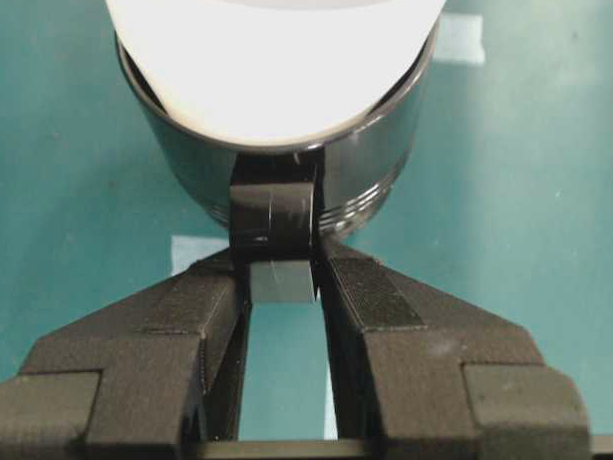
What is the range offset of the spot at pixel column 599, row 88 behind the spot at pixel column 442, row 409? (in cm)
=> 15.0
I need to know if the spot at pixel column 515, row 216 is closer than 9cm to the camera. Write 1 for yes and 0 for no.
=> 0
Is it more than 5.8cm from the camera to the spot at pixel column 471, row 396? Write 1 for yes and 0 for no.
=> 1
Can you tell how far the spot at pixel column 602, row 99 is from the camera? (in cm)
=> 22.5
I'd like the distance from the camera to the spot at pixel column 163, row 273. (in cm)
=> 20.9
What is the distance between the camera and the spot at pixel column 272, row 452? (in cm)
=> 7.8
Determine the distance from the spot at pixel column 515, row 216 to the spot at pixel column 442, row 409. (in cm)
=> 15.3
